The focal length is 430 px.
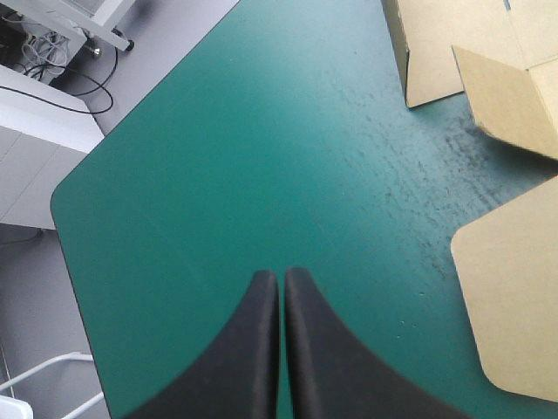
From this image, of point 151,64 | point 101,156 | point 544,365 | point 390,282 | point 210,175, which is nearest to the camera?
point 544,365

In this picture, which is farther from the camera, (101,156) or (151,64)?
(151,64)

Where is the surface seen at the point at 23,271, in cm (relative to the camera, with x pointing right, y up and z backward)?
(-111.3, -37.2, -192.9)

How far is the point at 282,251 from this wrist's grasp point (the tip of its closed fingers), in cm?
33.3

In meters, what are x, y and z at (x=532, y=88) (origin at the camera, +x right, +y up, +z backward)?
(0.213, 0.083, -0.362)

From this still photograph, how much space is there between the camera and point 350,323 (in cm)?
40.2

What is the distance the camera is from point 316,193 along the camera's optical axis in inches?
17.54

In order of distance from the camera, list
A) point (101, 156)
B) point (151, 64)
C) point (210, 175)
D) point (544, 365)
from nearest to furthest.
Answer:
1. point (544, 365)
2. point (210, 175)
3. point (101, 156)
4. point (151, 64)

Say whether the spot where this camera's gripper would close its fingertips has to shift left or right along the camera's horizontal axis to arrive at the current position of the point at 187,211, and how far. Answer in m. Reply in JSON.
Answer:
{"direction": "left", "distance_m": 0.109}

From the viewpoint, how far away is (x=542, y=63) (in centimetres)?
36.7

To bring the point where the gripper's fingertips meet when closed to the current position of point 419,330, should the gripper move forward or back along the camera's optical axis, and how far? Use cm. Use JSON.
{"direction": "forward", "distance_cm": 25.2}

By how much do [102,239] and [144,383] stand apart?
7.72 inches

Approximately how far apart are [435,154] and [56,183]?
59.33 inches

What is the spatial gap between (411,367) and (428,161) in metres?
0.180

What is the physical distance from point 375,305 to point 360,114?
0.187 metres

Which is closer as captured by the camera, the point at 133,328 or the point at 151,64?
the point at 133,328

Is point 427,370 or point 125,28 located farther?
point 125,28

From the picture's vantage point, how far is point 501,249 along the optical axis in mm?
353

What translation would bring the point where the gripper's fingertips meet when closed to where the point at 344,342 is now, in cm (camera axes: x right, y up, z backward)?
(1.1, 0.3, 4.0)

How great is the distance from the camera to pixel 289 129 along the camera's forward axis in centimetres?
47.7

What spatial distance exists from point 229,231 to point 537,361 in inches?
12.11

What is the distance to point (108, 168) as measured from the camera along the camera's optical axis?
0.612 metres

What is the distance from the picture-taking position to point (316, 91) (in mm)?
470

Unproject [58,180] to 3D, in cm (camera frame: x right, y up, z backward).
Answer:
(-78.4, 2.8, -157.3)

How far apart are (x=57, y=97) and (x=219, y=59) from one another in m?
1.461

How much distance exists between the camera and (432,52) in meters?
0.415

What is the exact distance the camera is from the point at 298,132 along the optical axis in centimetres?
47.0
